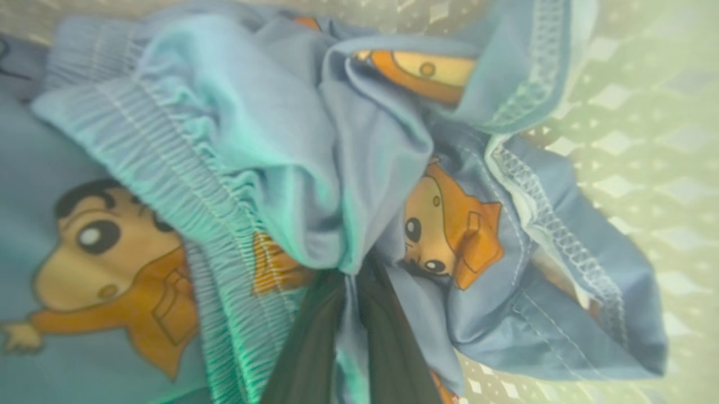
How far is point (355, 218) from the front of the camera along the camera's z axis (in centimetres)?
7.8

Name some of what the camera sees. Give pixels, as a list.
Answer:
- soft light blue clothes (269,140)

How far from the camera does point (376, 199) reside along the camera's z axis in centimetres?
8.0
